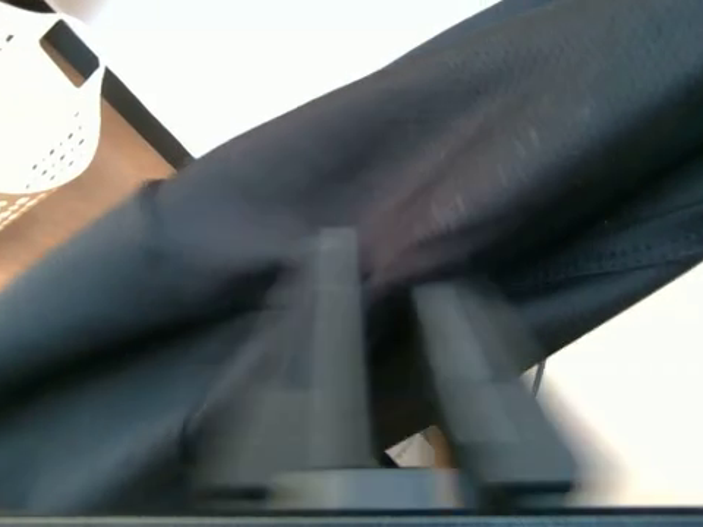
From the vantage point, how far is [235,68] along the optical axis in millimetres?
1316

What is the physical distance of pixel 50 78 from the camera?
0.965 meters

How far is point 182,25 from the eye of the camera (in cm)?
127.7

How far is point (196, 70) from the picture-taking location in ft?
4.397

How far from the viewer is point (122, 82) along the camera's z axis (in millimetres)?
1410

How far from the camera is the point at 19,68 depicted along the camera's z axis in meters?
0.938

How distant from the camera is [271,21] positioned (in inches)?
48.35
